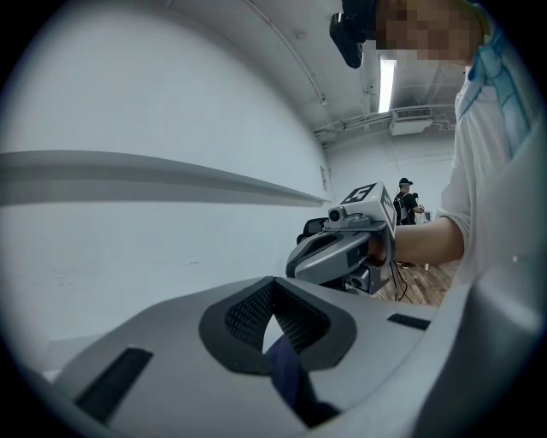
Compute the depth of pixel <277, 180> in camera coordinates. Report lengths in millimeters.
1108 mm
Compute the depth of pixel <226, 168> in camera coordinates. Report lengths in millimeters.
683 mm
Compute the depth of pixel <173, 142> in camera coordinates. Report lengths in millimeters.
449 mm
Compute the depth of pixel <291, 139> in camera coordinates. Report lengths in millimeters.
1466 mm
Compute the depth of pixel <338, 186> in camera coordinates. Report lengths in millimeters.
3035 mm
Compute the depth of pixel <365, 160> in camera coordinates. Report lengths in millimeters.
2627 mm
